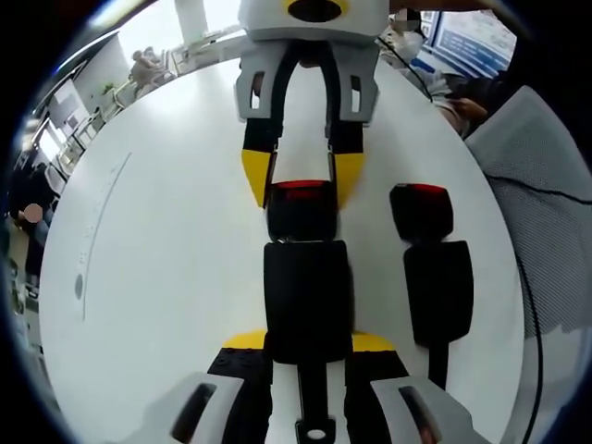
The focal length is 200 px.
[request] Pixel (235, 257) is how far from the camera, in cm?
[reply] 15 cm
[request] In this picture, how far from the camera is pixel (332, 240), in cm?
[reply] 14 cm
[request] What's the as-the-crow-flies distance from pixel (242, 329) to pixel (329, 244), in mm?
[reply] 86 mm
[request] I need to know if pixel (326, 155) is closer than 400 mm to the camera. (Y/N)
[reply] Y
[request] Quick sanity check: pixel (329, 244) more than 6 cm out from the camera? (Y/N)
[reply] Y
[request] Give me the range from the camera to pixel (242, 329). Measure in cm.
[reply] 13 cm
